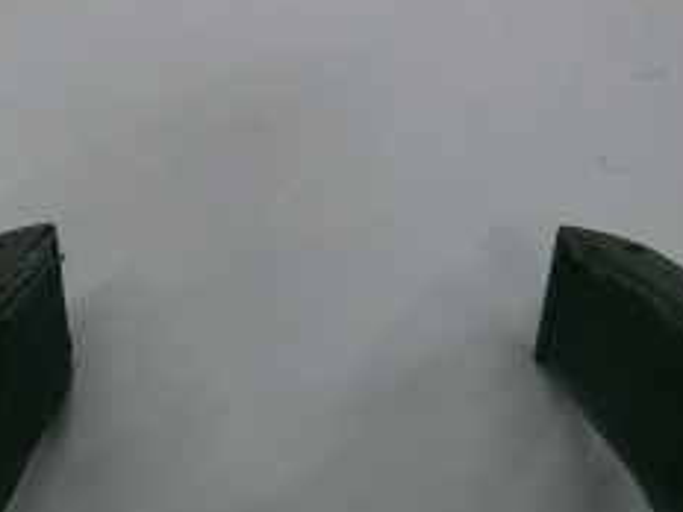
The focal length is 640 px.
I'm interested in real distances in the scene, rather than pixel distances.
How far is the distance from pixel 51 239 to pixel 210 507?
0.148ft

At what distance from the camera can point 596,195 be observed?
12.7cm

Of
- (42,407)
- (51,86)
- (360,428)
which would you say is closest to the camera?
(42,407)

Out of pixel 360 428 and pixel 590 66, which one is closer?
pixel 360 428

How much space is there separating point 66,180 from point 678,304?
98mm

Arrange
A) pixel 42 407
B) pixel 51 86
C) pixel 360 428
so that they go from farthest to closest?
pixel 51 86 → pixel 360 428 → pixel 42 407

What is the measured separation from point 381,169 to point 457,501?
60 millimetres

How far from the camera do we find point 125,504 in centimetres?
9.0

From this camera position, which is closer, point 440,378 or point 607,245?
point 607,245

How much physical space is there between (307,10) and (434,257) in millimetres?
64

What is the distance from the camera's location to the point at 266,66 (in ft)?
0.434

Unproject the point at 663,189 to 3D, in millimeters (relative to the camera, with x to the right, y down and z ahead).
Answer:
(60, -12, 129)

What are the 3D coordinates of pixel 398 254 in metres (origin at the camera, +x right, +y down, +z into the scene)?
(0.010, 0.000, 0.115)

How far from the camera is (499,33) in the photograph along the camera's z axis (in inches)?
5.66

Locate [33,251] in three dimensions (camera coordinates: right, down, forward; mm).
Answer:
(-39, -1, 78)

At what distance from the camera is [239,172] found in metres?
0.120

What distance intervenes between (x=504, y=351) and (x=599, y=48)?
75 millimetres

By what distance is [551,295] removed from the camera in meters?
0.093

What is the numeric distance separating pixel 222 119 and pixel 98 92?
0.085ft

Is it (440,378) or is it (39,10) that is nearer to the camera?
(440,378)

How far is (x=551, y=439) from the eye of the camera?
0.340 feet

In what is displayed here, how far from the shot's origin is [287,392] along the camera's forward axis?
0.333 feet

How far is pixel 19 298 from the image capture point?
0.235 ft
